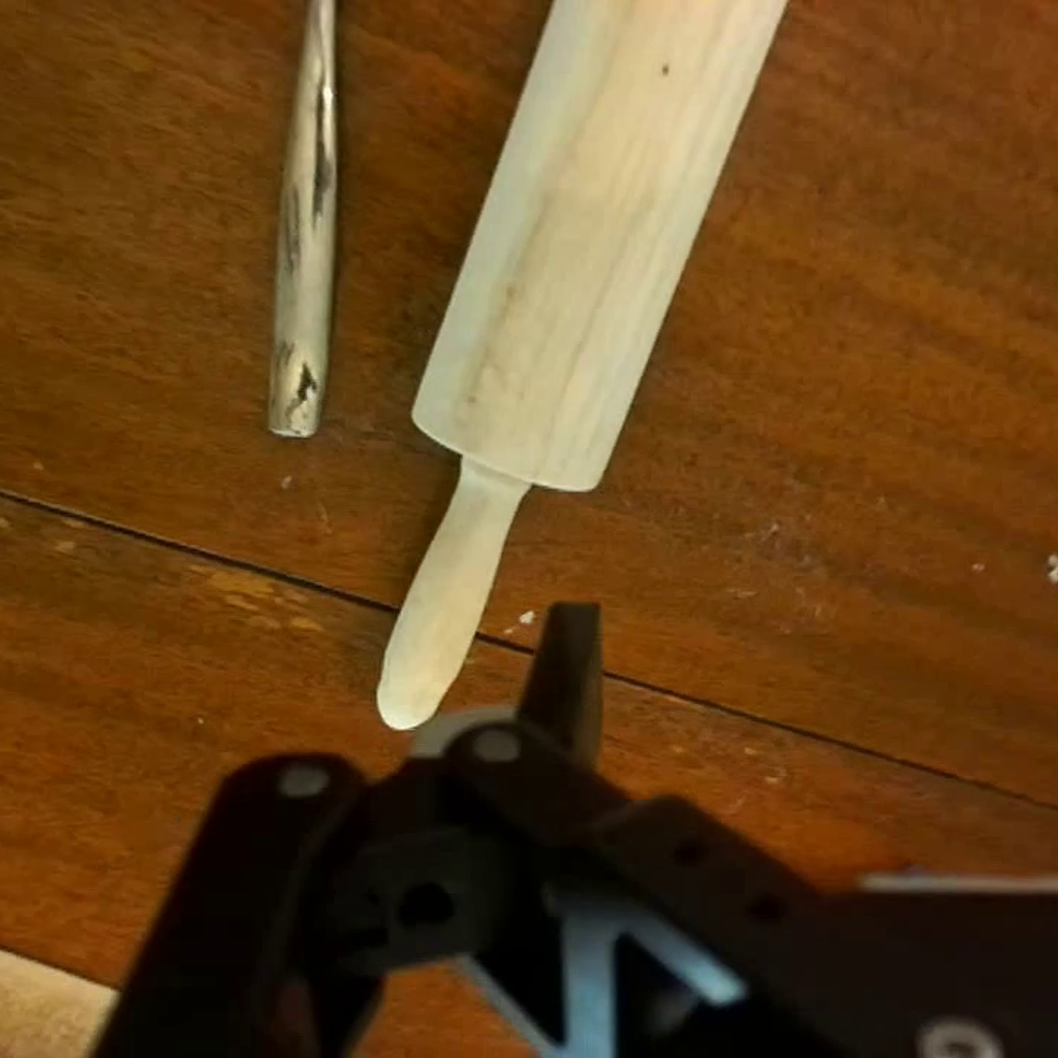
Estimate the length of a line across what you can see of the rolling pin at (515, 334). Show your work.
Real size ≈ 6.0 cm
Edge pixels: (447, 308), (639, 383)
Size in the image = √((639 − 447)² + (383 − 308)²) = 206 px
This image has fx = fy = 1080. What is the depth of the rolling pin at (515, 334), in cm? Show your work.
Distance from the camera = focal length × real size ÷ size in the image = 1080 × 6.0 ÷ 206 = 31.5 cm
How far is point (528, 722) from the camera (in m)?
0.124
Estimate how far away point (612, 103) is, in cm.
29.7
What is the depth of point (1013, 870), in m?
0.436
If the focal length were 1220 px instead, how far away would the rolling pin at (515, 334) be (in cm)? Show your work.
Distance from the camera = focal length × real size ÷ size in the image = 1220 × 6.0 ÷ 206 = 35.5 cm
